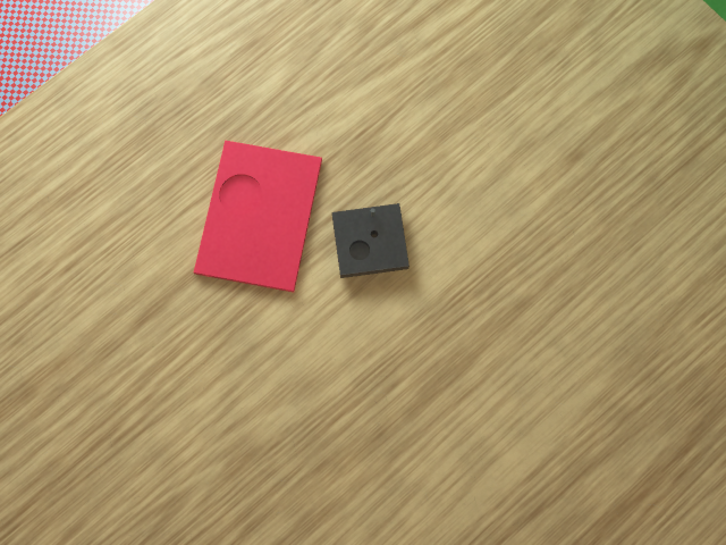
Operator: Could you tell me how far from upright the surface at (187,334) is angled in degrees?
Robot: About 90°
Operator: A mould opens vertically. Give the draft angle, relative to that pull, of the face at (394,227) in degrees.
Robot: About 90°
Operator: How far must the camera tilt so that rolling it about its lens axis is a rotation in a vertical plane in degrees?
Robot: About 76°
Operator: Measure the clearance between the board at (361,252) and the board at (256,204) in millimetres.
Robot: About 27 mm
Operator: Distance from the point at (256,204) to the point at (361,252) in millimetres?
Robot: About 145 mm
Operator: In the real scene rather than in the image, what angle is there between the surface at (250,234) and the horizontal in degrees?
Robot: About 0°
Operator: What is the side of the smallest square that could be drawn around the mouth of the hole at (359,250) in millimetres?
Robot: About 25 mm
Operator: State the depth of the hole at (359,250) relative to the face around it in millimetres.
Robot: About 11 mm
